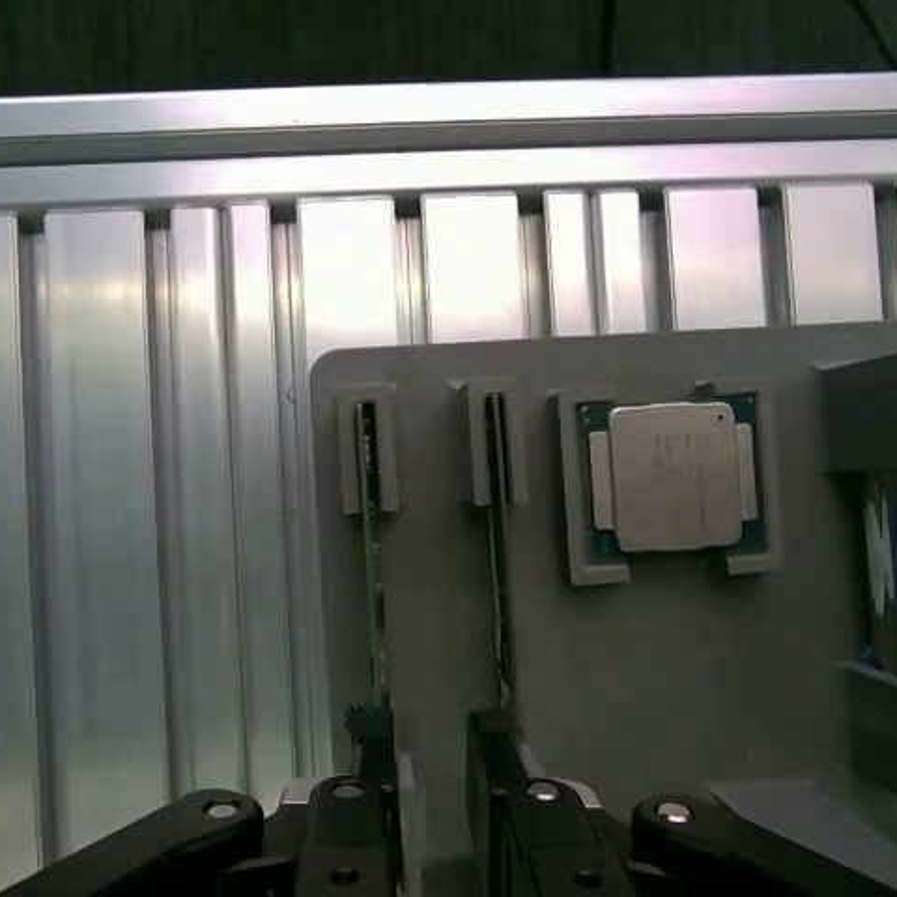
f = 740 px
Width-wise, the square silver processor chip comes in at 4.5 centimeters.
